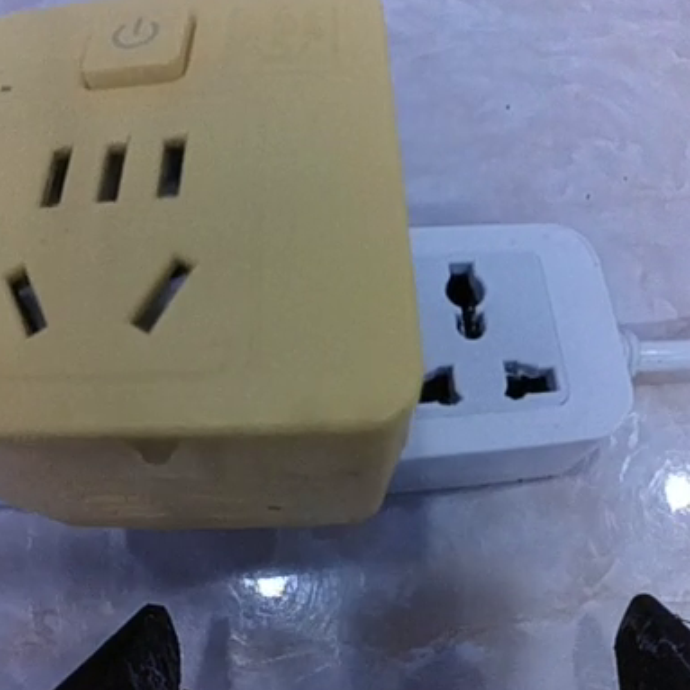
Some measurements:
Prompt: If you cut out the yellow plug and the white power strip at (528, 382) and pasted them in a row keeping their left-to-right order, which would be leftmost, the white power strip or the yellow plug?
Response: The yellow plug

Prompt: If the image were flipped left-to-right, on which side of the white power strip would the yellow plug be, left or right?
Response: Right

